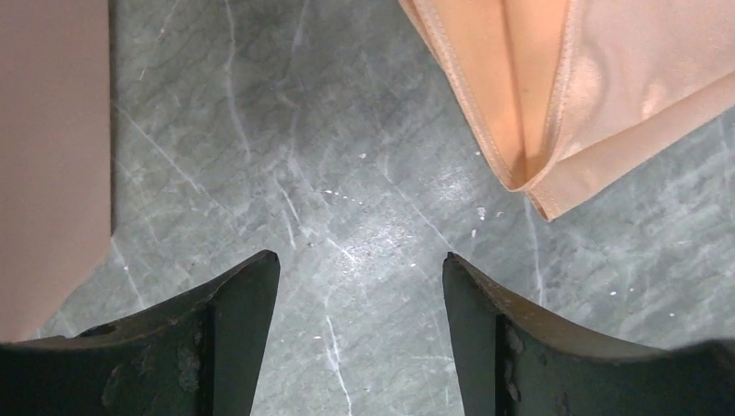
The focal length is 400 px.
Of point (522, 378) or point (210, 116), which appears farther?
point (210, 116)

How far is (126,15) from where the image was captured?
0.182m

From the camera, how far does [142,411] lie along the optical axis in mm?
65

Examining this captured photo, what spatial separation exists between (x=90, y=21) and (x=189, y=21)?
0.125ft

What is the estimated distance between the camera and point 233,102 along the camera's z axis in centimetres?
19.7

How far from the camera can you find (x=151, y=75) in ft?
0.629

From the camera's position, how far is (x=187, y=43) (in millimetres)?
187

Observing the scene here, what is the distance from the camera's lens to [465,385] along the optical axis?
11.3 centimetres

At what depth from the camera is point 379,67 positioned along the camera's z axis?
19.1cm

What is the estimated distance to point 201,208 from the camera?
0.217 metres

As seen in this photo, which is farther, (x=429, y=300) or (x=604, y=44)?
(x=429, y=300)

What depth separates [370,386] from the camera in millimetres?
264

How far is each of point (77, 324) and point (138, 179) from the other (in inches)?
4.31

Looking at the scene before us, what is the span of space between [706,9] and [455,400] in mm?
258

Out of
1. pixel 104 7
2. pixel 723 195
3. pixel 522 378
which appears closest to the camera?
pixel 522 378

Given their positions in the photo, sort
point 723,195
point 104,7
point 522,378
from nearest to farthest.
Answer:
1. point 522,378
2. point 104,7
3. point 723,195

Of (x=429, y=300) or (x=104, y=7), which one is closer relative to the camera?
(x=104, y=7)

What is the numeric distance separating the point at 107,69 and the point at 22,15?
2.53 inches

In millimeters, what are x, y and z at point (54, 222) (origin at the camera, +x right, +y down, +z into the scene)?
(-119, 6, 152)

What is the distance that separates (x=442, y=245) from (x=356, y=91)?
97 mm

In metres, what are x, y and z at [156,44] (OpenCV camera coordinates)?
(-0.098, -0.076, 0.187)

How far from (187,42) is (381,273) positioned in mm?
154

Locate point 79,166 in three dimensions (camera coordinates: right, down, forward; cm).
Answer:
(-12.1, -1.8, 16.9)
